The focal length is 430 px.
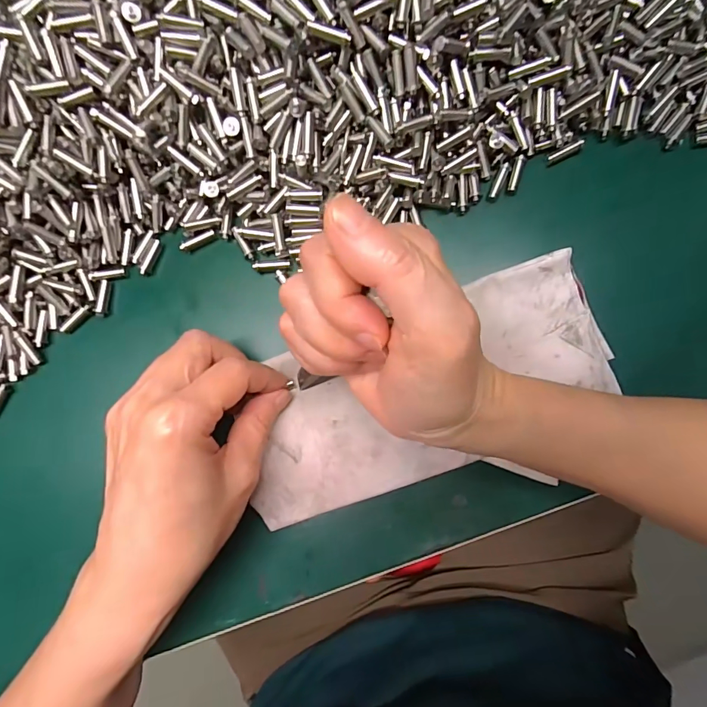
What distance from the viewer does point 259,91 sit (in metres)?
0.213

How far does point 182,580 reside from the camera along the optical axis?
0.175 metres

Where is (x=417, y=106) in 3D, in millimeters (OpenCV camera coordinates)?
(33, -128, 223)

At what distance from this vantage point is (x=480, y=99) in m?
0.219

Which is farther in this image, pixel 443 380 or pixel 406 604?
pixel 406 604

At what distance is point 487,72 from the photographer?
217mm

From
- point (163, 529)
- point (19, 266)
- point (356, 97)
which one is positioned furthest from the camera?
point (19, 266)

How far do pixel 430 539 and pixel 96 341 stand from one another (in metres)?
0.221

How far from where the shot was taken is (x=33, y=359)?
0.803 ft

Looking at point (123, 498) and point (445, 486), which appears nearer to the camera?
point (123, 498)

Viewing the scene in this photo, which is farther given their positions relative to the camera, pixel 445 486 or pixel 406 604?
pixel 406 604

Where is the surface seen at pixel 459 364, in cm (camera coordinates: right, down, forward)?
(3.2, 0.3, 13.0)

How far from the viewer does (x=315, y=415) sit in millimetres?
232

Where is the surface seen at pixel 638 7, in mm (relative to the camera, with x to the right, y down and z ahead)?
(143, -174, 217)

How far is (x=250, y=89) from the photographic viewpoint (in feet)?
0.703

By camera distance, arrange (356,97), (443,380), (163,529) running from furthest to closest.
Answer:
(356,97) → (163,529) → (443,380)

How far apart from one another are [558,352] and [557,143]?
111 mm

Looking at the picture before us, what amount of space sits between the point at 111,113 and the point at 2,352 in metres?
0.146

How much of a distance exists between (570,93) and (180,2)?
0.655ft

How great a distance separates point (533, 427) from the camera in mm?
161

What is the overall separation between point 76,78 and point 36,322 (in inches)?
5.10

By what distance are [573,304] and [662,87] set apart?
0.125 meters

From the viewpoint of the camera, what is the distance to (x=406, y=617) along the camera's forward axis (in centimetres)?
35.9
